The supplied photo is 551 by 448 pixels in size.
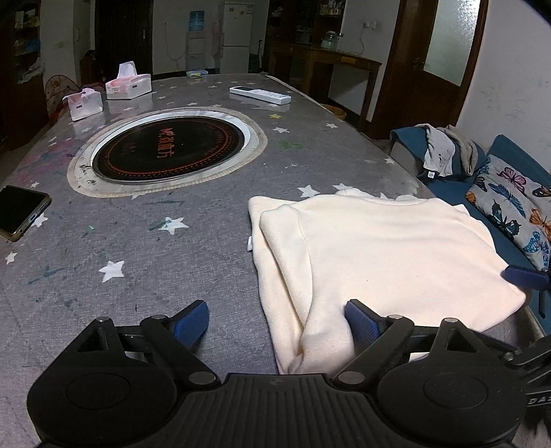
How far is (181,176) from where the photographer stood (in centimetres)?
27.4

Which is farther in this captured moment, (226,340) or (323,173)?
(323,173)

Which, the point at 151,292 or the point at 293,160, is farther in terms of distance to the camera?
the point at 293,160

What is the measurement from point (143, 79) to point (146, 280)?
24.97 inches

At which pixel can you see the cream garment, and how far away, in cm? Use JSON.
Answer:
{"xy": [386, 255], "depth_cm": 18.9}

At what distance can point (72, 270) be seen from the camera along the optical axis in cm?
16.5

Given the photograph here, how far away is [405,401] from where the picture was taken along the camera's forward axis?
46 millimetres

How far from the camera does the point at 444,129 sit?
3.311 feet

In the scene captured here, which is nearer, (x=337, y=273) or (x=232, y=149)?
(x=337, y=273)

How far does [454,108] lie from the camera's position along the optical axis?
1329mm

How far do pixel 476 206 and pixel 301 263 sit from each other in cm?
120.9

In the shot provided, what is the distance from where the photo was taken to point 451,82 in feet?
4.764

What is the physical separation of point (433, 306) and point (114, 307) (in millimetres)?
227

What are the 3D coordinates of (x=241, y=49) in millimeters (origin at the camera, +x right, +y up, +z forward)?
(-602, 3212, 3355)

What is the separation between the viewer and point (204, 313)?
0.137 metres

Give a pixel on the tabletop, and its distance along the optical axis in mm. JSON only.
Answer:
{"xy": [138, 262], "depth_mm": 182}

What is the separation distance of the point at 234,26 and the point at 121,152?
4.313 meters

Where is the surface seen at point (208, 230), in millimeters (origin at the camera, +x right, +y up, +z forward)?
(-60, 10, 215)

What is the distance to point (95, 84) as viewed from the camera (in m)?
2.173
